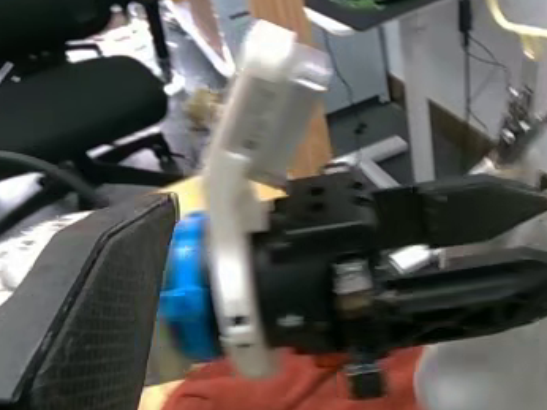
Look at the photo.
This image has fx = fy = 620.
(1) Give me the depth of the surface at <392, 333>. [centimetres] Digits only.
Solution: 20.3
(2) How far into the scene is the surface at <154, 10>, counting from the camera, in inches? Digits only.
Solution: 59.3
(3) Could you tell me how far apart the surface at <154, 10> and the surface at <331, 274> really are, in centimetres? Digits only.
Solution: 142.4
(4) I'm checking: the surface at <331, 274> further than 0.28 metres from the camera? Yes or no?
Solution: No
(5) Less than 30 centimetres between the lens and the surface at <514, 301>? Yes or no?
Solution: Yes
